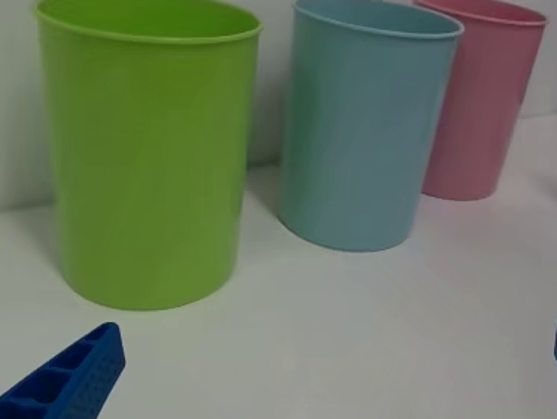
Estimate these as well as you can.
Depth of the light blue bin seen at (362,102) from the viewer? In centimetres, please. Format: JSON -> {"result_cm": 48.5}
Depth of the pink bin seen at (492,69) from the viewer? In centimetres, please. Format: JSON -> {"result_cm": 60.0}
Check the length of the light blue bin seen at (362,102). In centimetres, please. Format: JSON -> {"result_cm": 25.6}
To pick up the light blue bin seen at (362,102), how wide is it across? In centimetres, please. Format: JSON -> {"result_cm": 13.5}
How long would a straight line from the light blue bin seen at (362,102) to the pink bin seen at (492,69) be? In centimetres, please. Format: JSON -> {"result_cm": 18.4}
